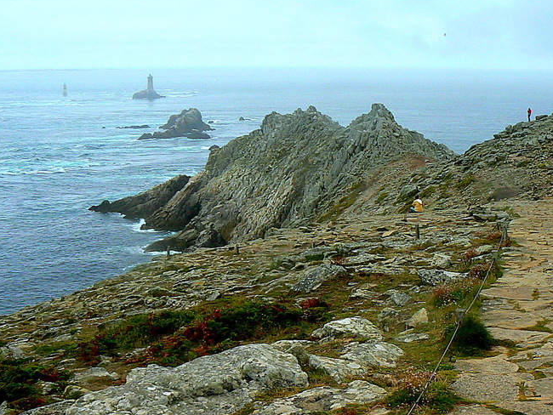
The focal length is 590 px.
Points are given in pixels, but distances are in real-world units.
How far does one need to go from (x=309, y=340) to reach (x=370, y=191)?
2720 centimetres

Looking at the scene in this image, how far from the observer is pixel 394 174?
126ft

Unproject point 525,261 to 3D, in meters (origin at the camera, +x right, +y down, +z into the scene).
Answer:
(6.11, 1.32, 14.25)

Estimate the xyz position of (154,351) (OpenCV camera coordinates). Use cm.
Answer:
(-226, 268, 1092)

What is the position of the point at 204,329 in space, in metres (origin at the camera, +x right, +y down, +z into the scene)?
(-1.39, 2.37, 11.43)

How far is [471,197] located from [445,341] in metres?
20.6

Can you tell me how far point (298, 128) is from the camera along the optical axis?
176 feet

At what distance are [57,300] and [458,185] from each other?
20.4 metres

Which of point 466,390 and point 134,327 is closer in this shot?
point 466,390

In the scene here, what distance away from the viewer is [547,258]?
1448 cm

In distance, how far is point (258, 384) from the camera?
819 cm

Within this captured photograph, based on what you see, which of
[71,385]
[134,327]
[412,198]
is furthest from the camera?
[412,198]

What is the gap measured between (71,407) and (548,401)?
614 centimetres

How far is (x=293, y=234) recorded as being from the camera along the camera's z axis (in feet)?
80.8

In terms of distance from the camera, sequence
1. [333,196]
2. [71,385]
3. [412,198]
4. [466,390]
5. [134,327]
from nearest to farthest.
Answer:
[466,390] < [71,385] < [134,327] < [412,198] < [333,196]

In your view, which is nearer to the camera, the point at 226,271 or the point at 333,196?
the point at 226,271

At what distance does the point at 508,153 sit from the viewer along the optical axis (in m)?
33.3

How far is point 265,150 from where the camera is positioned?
5440 centimetres

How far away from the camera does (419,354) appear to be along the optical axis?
9.00 meters

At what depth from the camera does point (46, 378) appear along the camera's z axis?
10.0m

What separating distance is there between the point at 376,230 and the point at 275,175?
28259mm

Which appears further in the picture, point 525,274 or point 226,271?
point 226,271

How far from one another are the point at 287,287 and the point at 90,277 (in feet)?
98.2
